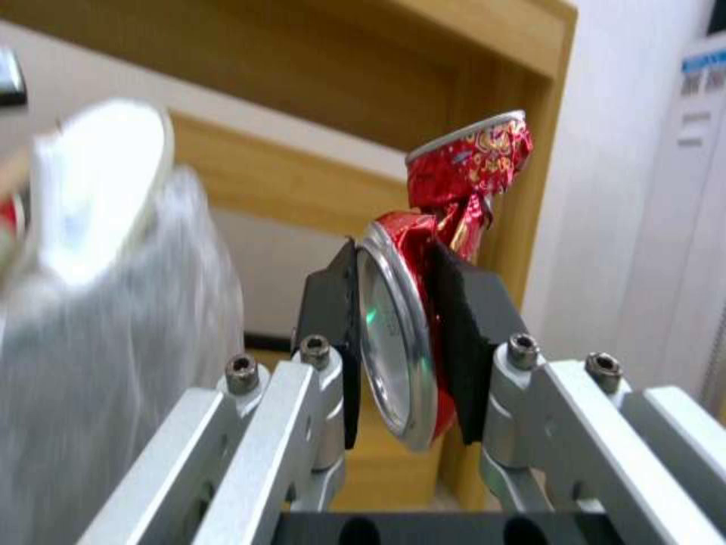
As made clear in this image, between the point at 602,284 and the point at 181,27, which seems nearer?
the point at 181,27

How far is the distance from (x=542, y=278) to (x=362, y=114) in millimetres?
1094

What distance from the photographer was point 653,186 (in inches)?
48.73

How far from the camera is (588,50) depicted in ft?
5.049

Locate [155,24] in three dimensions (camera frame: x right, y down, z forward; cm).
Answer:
(-44.8, -39.5, 77.0)

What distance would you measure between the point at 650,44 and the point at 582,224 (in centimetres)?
67.0

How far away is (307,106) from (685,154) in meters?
1.219

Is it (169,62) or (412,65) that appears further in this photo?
(412,65)

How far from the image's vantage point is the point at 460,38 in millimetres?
607

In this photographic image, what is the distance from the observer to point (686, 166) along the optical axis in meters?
1.188

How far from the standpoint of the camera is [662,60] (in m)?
1.676

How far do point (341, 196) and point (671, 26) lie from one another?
1.915 metres

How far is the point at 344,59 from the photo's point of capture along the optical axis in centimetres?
90.3

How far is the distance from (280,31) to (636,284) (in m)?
1.318

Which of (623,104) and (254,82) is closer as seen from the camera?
(254,82)

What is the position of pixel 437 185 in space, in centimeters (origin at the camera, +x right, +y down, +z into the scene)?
(2.6, -2.4, 13.5)

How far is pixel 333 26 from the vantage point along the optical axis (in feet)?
2.874

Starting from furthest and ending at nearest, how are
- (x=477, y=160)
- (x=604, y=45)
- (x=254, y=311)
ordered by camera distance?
(x=604, y=45)
(x=254, y=311)
(x=477, y=160)

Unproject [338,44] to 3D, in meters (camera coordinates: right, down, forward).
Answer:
(-0.069, -0.418, 0.891)

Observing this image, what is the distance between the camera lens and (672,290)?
1197 millimetres

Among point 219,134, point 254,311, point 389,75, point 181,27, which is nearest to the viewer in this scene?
point 219,134

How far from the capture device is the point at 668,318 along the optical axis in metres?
1.200

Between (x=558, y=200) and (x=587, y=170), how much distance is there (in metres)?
0.189
